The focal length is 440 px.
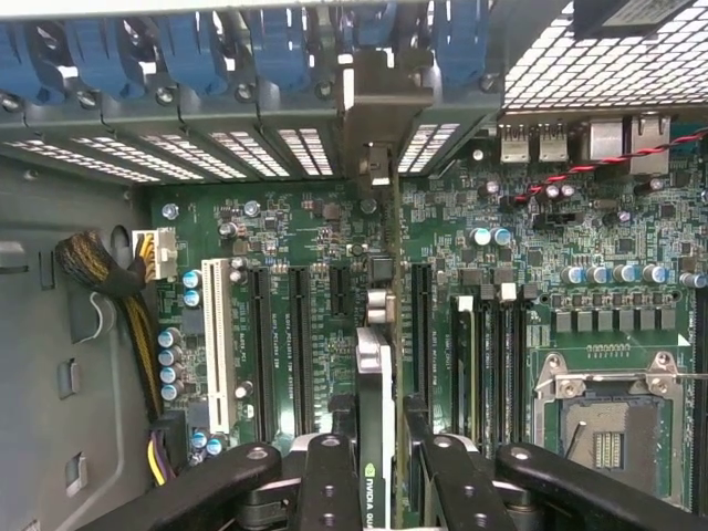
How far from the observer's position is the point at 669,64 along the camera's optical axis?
5.37 inches

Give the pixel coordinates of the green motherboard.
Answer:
(299, 238)

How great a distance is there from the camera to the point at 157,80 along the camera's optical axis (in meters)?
0.11

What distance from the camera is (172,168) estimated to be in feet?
0.58

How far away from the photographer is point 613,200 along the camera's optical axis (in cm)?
21.1

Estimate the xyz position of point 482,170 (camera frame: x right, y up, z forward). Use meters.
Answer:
(0.064, 0.050, 0.215)

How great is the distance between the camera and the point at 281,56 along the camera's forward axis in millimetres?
96

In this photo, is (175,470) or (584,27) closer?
(584,27)

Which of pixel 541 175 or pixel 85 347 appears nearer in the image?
pixel 85 347

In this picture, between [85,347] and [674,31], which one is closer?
[674,31]

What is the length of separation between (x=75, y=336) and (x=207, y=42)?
0.437ft

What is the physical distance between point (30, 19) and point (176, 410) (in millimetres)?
194

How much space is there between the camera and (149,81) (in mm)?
108

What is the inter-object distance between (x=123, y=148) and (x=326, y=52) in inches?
2.99

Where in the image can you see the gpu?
[375,371]

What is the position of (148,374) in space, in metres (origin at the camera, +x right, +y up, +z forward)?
(-0.102, -0.052, 0.216)

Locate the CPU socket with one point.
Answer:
[603, 434]

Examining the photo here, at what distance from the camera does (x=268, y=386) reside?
0.725ft

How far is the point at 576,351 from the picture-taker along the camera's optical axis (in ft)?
0.72

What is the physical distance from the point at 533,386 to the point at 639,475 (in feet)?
0.24
